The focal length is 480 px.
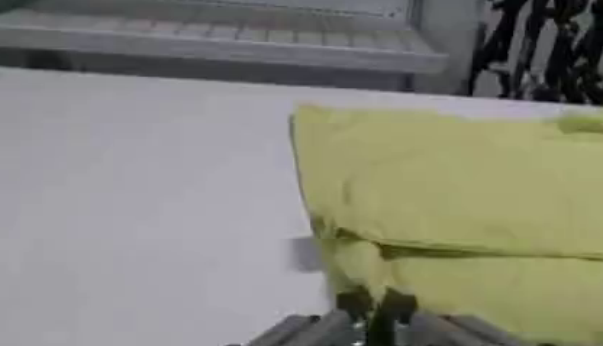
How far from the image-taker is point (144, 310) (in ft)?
0.71

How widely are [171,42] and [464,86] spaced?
55.2 cm

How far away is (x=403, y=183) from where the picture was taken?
1.088 ft

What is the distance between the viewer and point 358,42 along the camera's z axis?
1.02 m

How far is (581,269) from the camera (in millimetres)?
252

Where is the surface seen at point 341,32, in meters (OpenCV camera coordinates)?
(0.092, -0.314, 1.077)

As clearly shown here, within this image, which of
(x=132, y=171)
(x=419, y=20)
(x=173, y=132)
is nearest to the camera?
(x=132, y=171)

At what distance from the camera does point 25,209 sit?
0.930 feet

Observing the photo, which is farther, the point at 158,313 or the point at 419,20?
the point at 419,20

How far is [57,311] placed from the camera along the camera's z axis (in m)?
0.21

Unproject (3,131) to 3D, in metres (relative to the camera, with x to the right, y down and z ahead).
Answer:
(-0.217, -0.031, 0.372)

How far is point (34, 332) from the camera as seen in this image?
0.20 metres

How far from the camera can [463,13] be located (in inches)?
35.01

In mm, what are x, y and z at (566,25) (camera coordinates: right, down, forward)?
(543, -304, 938)

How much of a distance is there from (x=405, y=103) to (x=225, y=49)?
1.736ft

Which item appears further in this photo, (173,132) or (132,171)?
(173,132)

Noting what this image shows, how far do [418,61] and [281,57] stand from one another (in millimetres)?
266

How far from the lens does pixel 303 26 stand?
1102 millimetres

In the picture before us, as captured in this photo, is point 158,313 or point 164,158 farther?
point 164,158

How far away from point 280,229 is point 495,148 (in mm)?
222

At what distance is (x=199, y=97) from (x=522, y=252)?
31.9 cm

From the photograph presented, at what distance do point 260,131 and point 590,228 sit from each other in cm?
25.6

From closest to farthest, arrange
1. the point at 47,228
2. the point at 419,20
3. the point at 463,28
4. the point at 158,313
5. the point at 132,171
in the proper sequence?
the point at 158,313, the point at 47,228, the point at 132,171, the point at 463,28, the point at 419,20
